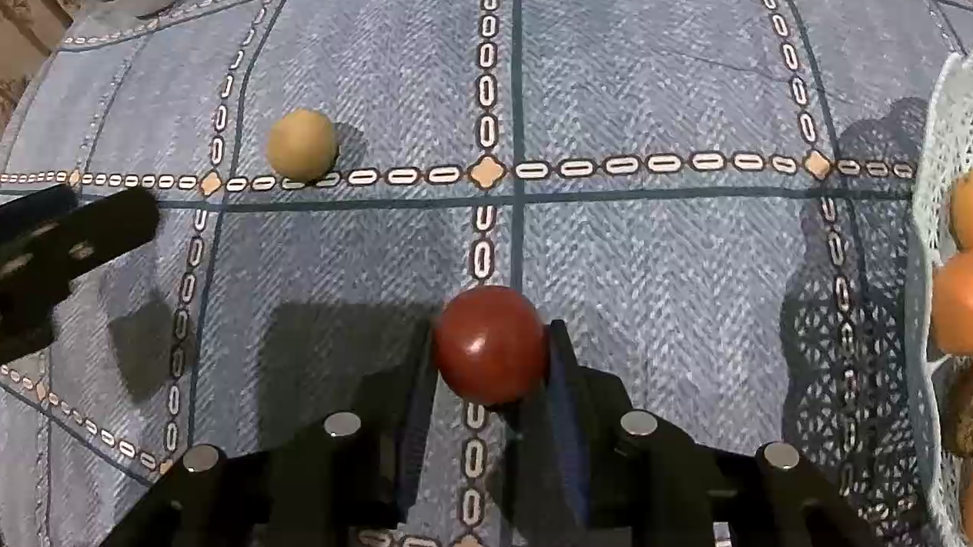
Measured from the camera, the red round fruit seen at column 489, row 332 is one hundred six millimetres away.
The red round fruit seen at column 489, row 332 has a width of twenty-seven millimetres.
